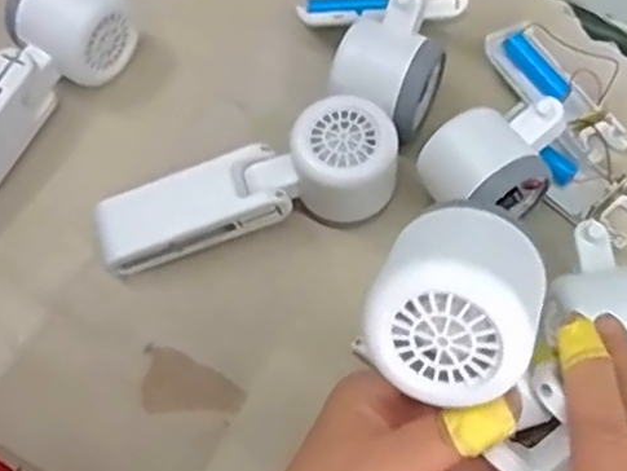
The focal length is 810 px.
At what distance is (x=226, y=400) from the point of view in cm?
42.7

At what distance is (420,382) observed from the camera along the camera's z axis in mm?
275

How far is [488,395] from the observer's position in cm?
26.7

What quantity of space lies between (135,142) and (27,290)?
0.107m

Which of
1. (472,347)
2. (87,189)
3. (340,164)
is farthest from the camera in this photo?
(87,189)

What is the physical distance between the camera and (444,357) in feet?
0.876

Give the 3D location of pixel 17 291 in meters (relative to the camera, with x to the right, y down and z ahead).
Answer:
(-0.158, 0.031, 0.451)

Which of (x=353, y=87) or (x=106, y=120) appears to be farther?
(x=106, y=120)

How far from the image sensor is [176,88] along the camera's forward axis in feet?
1.659

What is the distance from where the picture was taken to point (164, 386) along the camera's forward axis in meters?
0.433

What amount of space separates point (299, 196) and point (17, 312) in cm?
16.3

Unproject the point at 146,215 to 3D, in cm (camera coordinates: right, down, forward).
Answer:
(-8.8, -1.0, 44.3)

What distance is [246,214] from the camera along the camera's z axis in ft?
1.439

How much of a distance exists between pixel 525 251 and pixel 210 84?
0.928 ft

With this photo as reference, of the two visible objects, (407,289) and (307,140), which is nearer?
(407,289)

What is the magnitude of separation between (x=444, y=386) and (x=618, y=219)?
0.230 m

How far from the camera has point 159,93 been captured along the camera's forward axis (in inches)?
19.90

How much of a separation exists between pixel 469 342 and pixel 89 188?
289mm

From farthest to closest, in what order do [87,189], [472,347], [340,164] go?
[87,189]
[340,164]
[472,347]

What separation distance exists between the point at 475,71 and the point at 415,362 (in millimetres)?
267

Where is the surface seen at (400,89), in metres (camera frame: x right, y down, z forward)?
(0.048, -0.080, 0.443)

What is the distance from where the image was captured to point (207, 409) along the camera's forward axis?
42.6cm

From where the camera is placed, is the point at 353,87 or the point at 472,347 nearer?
the point at 472,347
